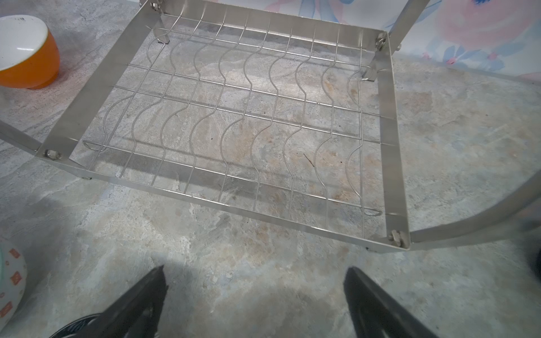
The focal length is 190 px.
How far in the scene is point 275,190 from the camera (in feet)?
0.824

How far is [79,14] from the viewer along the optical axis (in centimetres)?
38.9

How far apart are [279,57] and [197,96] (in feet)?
0.545

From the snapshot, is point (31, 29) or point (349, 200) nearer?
point (349, 200)

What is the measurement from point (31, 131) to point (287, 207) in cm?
38.8

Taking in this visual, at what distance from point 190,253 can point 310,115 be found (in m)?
0.248

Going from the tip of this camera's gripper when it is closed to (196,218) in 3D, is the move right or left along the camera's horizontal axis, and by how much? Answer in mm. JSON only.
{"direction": "left", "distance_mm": 73}

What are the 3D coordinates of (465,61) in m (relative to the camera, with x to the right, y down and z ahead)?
(0.409, -0.197, 0.369)

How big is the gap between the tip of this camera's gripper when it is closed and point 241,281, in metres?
0.135

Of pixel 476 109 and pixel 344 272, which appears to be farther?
pixel 476 109

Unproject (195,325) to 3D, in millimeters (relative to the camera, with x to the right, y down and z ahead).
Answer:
(-61, 151, 195)

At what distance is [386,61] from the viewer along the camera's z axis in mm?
257

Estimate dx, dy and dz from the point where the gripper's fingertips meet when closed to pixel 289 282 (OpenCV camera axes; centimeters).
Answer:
(3.9, 6.8, 11.6)

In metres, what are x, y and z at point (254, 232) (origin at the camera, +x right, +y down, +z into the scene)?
(-0.001, 0.073, 0.230)

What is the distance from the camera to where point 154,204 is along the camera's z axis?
24.2cm

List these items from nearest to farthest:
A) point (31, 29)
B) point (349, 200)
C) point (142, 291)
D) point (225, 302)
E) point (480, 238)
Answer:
point (142, 291) < point (480, 238) < point (225, 302) < point (349, 200) < point (31, 29)

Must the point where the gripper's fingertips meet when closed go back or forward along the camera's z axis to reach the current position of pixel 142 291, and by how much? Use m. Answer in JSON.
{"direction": "back", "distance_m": 0.023}

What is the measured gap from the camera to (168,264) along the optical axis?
21.6 cm

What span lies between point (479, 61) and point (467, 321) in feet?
1.416

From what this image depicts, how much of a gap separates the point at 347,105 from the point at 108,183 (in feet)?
1.205

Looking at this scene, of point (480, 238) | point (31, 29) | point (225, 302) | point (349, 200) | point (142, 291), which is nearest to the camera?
point (142, 291)

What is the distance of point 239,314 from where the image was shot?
19.9 cm

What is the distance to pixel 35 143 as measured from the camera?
0.187m

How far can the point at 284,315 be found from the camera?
199 millimetres

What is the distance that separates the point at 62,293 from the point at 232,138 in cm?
25.4

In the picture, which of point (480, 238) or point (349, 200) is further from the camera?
point (349, 200)

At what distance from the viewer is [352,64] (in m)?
0.338
